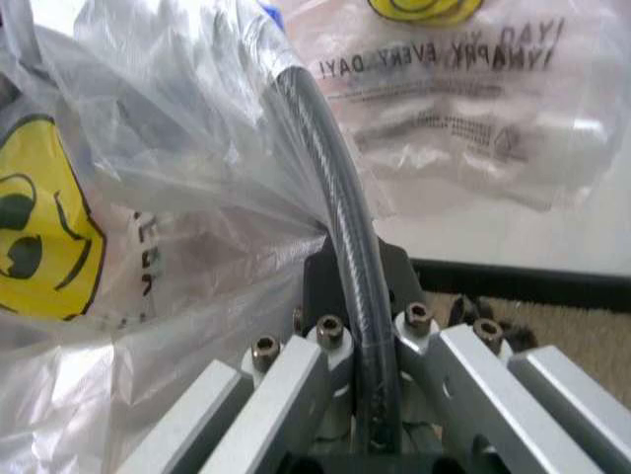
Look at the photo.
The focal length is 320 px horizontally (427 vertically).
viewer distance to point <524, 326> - 47 centimeters
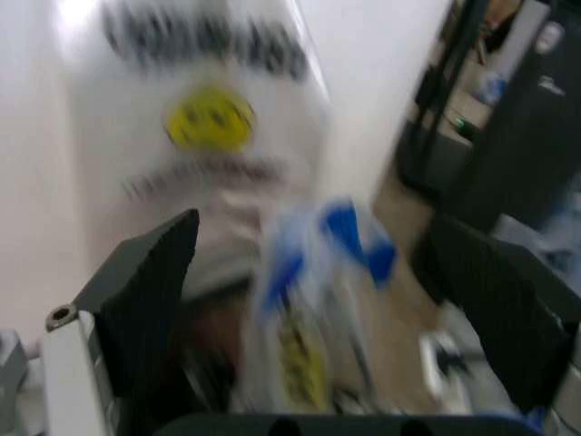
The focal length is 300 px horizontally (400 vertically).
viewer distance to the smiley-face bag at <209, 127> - 41 centimeters
